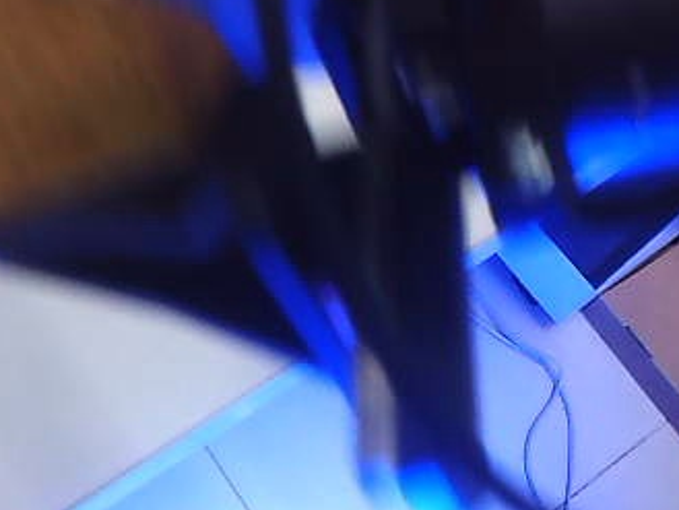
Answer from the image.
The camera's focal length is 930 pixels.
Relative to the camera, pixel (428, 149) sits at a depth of 152 millimeters.
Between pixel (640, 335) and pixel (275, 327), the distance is 1081 millimeters.
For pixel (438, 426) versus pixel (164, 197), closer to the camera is pixel (438, 426).
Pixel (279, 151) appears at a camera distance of 132 millimeters.
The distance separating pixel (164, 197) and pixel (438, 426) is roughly 59 millimeters.
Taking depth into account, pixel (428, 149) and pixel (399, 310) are 31 millimeters apart.
